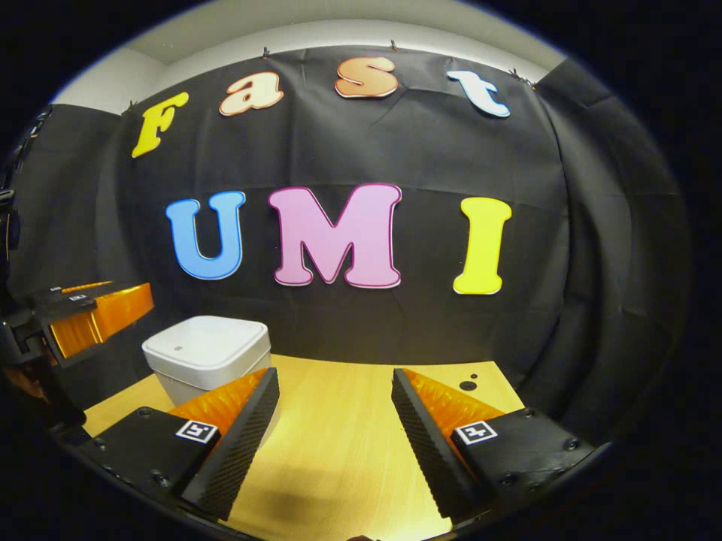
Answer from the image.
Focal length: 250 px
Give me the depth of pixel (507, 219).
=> Approximately 56.8 cm.
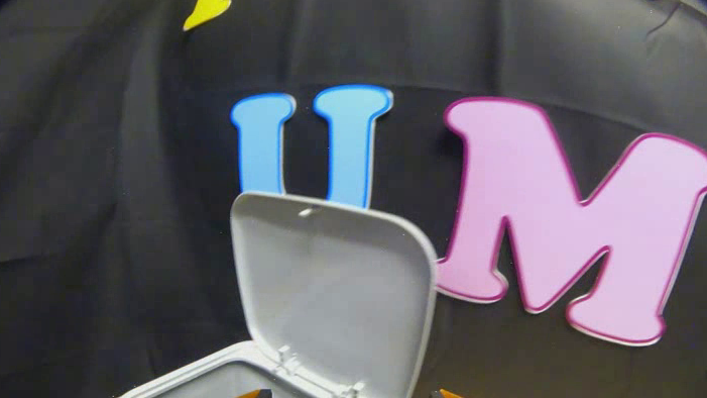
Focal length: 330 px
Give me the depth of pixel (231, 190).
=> Approximately 61.1 cm.
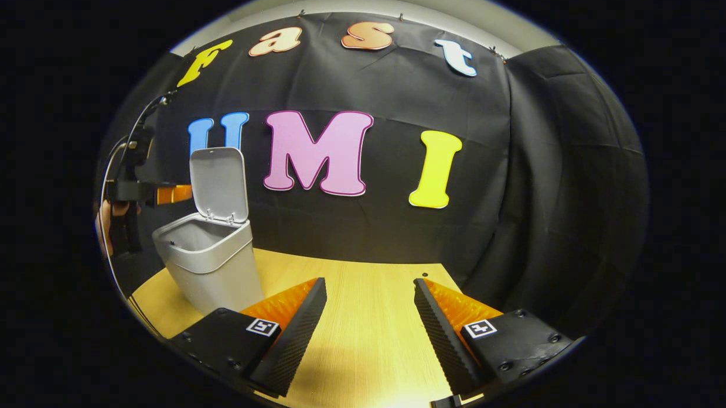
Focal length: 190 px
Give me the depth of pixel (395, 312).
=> Approximately 45.5 cm.
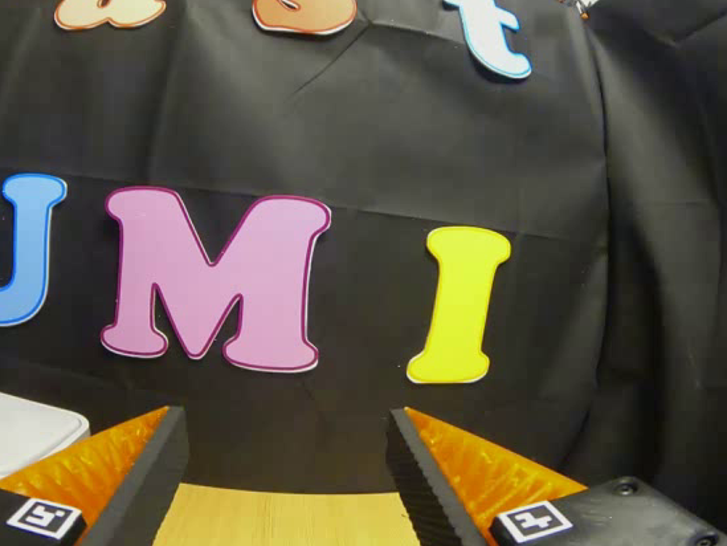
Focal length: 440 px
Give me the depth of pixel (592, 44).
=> Approximately 85.6 cm.
